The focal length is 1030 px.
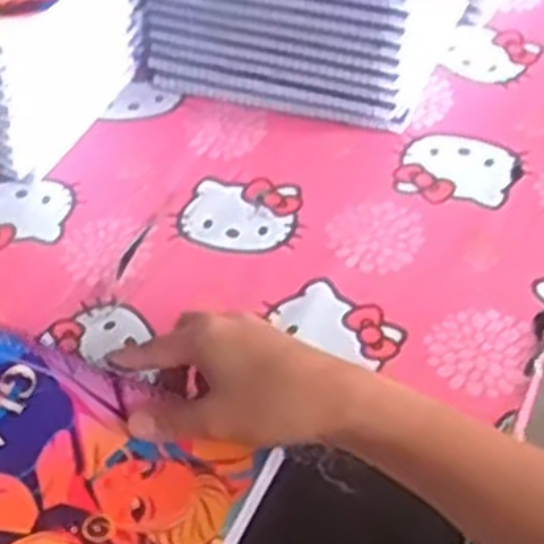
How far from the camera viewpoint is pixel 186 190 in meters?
0.750

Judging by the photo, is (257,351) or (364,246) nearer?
(257,351)

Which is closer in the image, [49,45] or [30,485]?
[30,485]

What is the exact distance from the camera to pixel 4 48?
67.7 cm

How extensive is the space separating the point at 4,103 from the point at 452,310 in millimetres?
323

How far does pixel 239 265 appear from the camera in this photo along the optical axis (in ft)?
2.297

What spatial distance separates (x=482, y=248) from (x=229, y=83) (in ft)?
0.801

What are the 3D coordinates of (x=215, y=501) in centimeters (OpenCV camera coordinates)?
(-2.9, 11.9, 52.7)

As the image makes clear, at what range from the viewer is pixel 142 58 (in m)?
0.843

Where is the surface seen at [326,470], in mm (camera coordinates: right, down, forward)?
(30, 111, 575)

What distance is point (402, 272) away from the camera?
691 millimetres

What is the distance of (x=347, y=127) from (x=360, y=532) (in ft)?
1.171

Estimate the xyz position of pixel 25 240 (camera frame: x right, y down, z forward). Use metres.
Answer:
(-0.173, -0.023, 0.717)

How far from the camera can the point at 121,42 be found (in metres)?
0.823

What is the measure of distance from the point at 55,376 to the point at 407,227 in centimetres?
27.1

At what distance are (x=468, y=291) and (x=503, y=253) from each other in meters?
0.043

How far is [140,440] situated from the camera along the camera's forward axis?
0.549m

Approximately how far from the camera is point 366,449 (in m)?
0.495

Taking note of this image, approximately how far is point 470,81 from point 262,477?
41.9 centimetres

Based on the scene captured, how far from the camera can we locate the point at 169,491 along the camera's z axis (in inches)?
20.84
